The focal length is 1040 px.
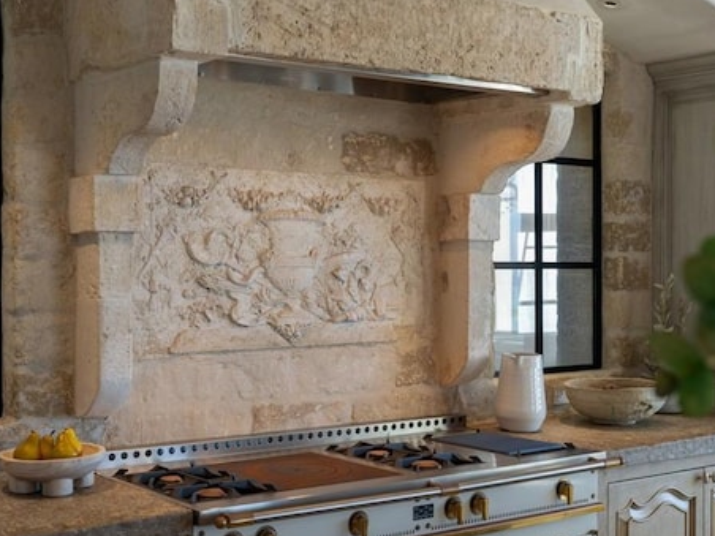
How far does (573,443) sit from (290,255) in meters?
1.17

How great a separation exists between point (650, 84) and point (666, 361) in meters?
4.72

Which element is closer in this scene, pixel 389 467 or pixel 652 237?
pixel 389 467

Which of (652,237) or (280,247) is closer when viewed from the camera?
(280,247)

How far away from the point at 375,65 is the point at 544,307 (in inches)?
68.0

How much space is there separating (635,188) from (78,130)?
8.64 feet

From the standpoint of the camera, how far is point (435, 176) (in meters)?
4.00

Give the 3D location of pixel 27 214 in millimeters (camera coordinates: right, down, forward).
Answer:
(-963, -157, 3005)

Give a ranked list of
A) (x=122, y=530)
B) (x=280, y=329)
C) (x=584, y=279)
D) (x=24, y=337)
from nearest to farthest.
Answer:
(x=122, y=530) < (x=24, y=337) < (x=280, y=329) < (x=584, y=279)

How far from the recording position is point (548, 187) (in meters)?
4.50

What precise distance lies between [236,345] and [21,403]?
0.75 m

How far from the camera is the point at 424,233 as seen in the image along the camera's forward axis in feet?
13.1

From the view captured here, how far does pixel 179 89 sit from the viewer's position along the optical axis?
9.00 ft

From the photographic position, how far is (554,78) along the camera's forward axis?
11.6 feet

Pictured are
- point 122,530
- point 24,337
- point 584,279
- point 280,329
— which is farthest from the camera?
point 584,279

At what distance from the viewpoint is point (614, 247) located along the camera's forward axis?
4.66 m

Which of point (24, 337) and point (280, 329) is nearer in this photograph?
point (24, 337)

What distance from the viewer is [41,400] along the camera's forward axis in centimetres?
303

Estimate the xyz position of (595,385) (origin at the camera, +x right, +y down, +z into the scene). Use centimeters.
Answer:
(96, 47, 424)

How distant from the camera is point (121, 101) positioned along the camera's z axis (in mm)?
2855

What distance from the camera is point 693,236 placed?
4.63 m

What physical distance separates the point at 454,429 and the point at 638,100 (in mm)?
1782

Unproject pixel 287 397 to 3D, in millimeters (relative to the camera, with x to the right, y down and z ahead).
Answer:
(-243, 447, 3579)
